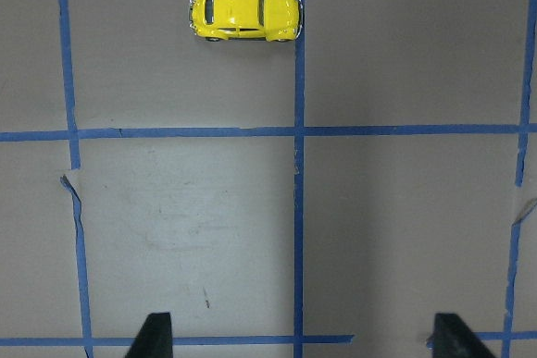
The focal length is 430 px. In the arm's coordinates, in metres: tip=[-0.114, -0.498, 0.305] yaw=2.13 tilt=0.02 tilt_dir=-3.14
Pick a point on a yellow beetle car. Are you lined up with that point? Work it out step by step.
Yellow beetle car: pixel (223, 15)
Spot straight below the gripper: (276, 196)
Gap right in the image: about -0.048 m
Gap up in the image: about 0.183 m
Image right, in the arm's axes = (cos(yaw), sin(yaw)) = (cos(2.13), sin(2.13)) = (-0.531, 0.848)
Image up, in the arm's axes = (-sin(yaw), cos(yaw)) = (-0.848, -0.531)
Move = gap right * image right + gap up * image up = -0.048 * (-0.531, 0.848) + 0.183 * (-0.848, -0.531) = (-0.130, -0.138) m
Target = tip + move = (-0.114, -0.498) + (-0.130, -0.138) = (-0.244, -0.636) m
Length of the move = sqrt((-0.130)^2 + (-0.138)^2) = 0.190 m
Lined up (within 0.02 m)? 0.190 >= 0.02, so no
